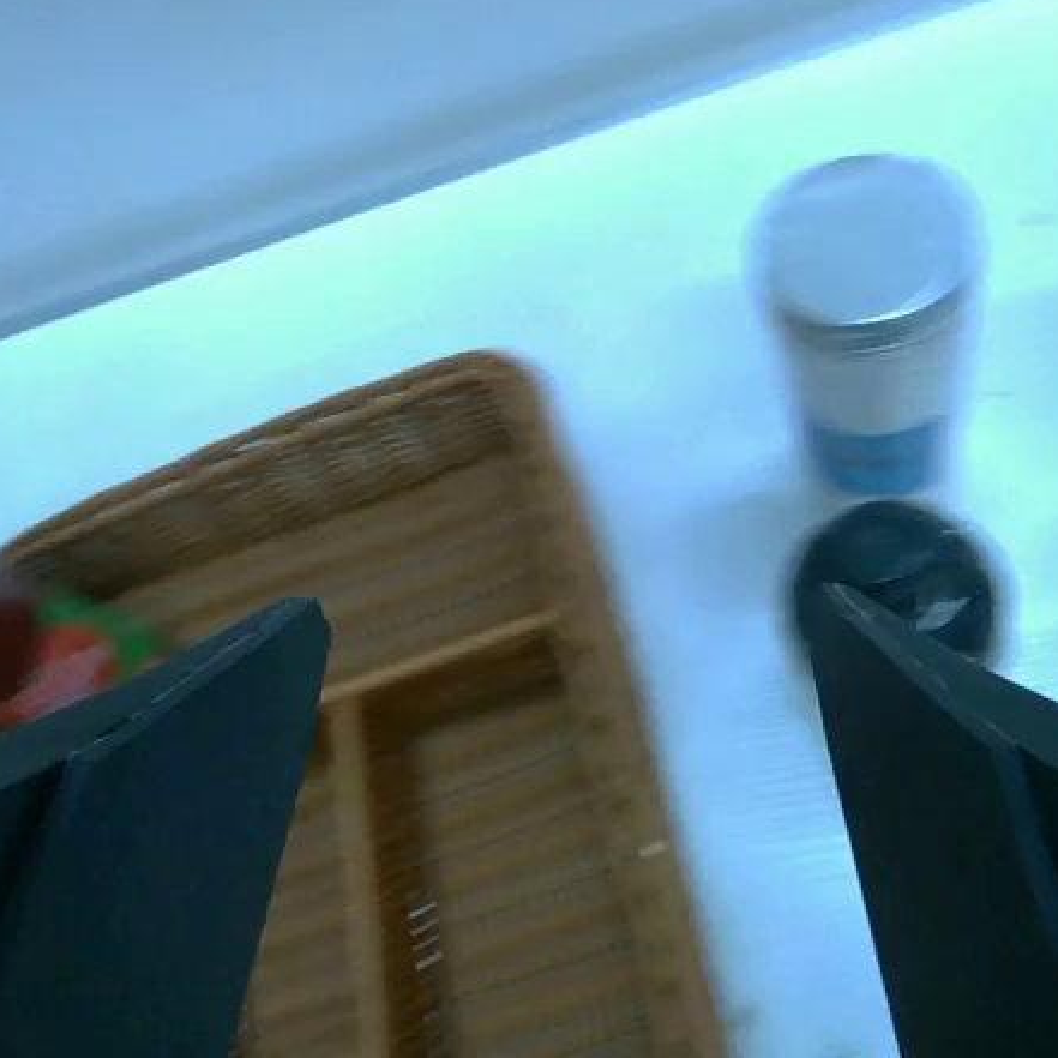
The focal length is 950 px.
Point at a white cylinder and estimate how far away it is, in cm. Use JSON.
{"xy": [869, 325], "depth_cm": 24.6}
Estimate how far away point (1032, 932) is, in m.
0.074
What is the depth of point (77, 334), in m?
0.579
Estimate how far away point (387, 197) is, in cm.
54.6
